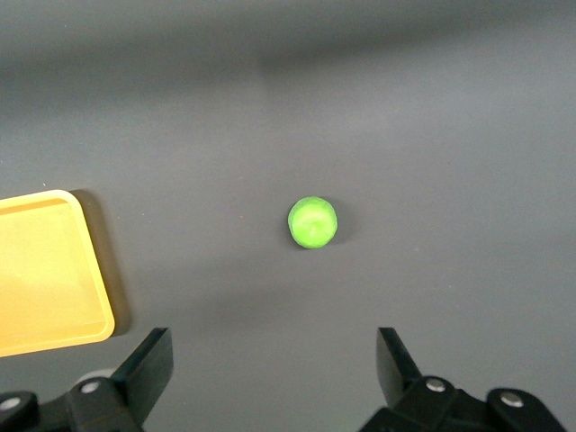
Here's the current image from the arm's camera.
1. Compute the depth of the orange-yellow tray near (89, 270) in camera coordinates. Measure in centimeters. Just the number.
60.1
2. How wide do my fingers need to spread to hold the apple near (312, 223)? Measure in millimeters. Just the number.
73
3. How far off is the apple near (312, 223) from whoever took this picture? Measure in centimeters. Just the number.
50.9
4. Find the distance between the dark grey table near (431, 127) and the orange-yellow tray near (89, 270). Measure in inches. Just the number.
24.3
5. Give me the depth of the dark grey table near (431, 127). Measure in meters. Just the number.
0.541
